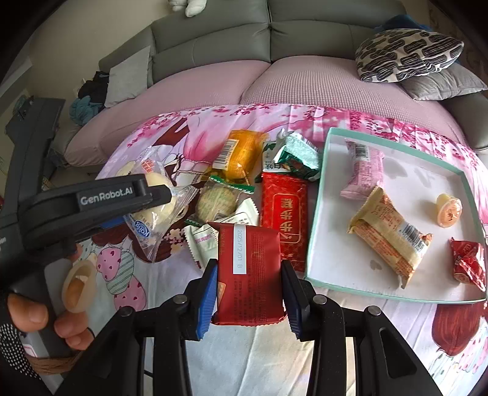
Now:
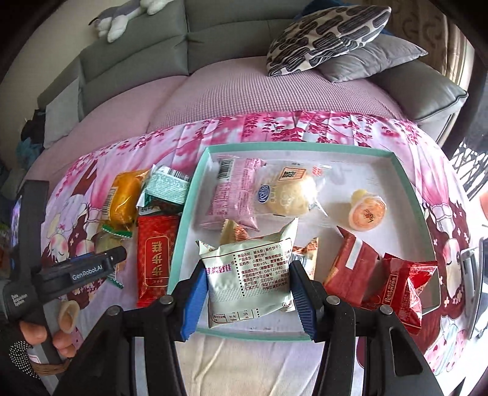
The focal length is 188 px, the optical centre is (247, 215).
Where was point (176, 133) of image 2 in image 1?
[283, 110]
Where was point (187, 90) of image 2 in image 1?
[280, 75]
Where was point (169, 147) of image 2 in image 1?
[279, 120]
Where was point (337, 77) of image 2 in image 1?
[417, 95]
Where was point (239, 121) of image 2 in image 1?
[345, 114]
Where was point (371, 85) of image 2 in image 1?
[442, 108]
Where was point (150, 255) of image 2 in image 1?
[279, 210]
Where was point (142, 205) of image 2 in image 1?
[275, 161]
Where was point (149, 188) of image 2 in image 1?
[288, 146]
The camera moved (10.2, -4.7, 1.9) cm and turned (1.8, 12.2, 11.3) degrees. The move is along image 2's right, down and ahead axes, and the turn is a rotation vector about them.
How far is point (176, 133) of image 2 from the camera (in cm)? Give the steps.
Match in image 1: (283, 110)
Lens distortion: too large to triangulate
Depth by eye ≈ 33.8 cm
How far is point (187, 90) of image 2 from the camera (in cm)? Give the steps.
Match in image 1: (280, 75)
Lens distortion: too large to triangulate
Depth by eye ≈ 46.3 cm
